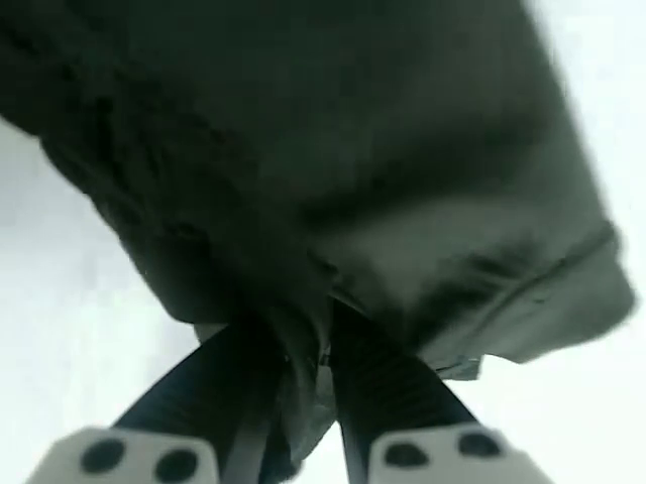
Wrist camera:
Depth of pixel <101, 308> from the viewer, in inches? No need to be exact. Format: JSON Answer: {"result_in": 6}
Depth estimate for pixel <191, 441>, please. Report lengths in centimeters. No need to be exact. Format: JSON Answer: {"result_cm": 7}
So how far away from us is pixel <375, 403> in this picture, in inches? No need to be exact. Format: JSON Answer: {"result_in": 4}
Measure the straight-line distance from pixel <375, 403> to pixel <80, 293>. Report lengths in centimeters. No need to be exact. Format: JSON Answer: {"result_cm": 11}
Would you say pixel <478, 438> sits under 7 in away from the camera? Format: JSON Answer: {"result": true}
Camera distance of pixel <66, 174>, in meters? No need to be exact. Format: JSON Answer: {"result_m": 0.13}
